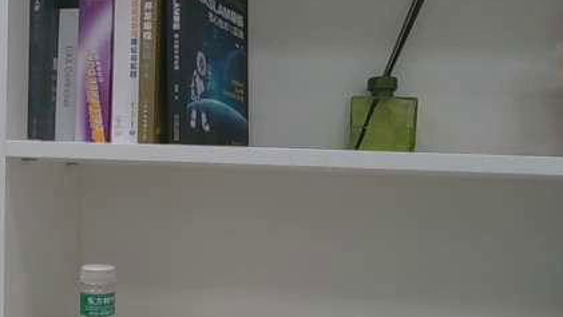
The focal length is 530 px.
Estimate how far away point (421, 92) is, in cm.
75.6
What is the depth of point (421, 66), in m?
0.754
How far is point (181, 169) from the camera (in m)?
0.802
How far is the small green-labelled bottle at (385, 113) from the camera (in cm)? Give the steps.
Real size ≈ 9.2 cm
Edge pixels: (348, 111), (416, 115)
Size in pixels = √((416 − 348)² + (115 − 111)²) = 68 px
Depth = focal length × real size / size in pixels = 530 × 9.2 / 68 = 71.7 cm
